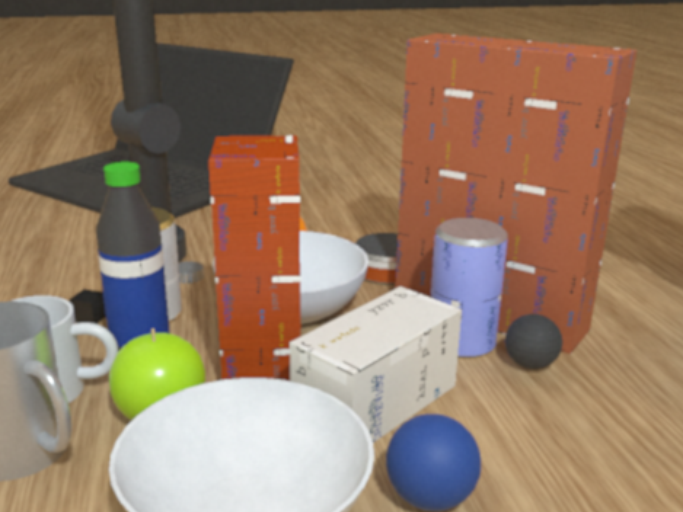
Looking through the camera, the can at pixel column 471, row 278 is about 27.3 inches away.
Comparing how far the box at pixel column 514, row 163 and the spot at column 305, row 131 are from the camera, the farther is the spot at column 305, row 131.
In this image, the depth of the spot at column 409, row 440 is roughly 20.3 inches.
